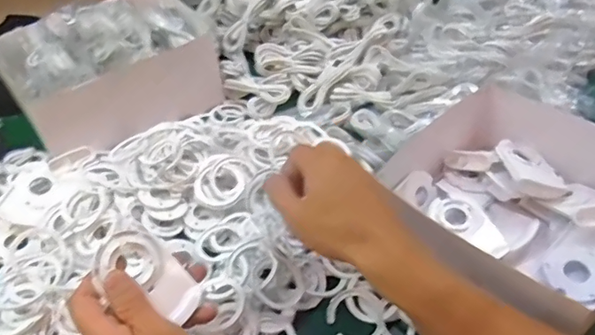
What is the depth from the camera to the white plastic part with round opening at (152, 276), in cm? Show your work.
Opposite edges: (96, 253), (202, 295)
True size across the line of sight ≈ 8.8 cm
Size in pixels = √((202 - 96)² + (295 - 253)²) = 114 px
Focal length ≈ 490 px
Distance from the camera = focal length · true size / size in pixels = 490 · 8.8 / 114 = 37.8 cm
